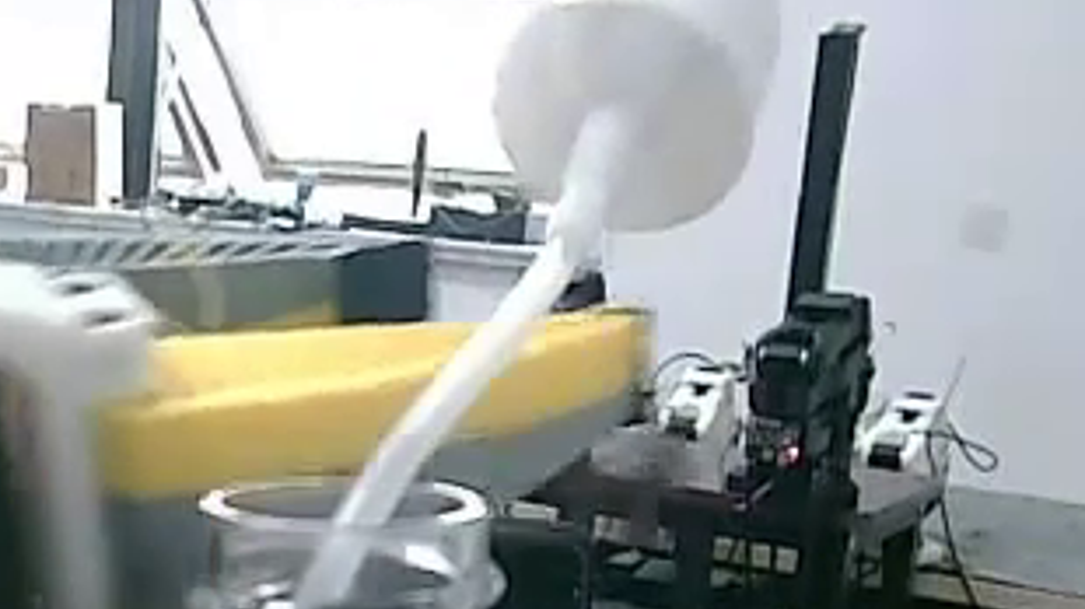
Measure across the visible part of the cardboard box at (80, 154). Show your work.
Actual size: about 17.2 cm
Edges: (26, 154), (120, 154)
Size in the image = 120 - 26 = 94 px
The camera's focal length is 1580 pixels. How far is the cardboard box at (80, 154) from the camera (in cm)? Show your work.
Distance from the camera = focal length * actual size / size in the image = 1580 * 17.2 / 94 = 289.1 cm
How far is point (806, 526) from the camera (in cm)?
147.7
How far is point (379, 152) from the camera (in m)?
2.753
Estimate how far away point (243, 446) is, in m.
0.150
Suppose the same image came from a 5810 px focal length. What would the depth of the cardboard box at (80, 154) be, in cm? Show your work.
Distance from the camera = focal length * actual size / size in the image = 5810 * 17.2 / 94 = 1063.1 cm
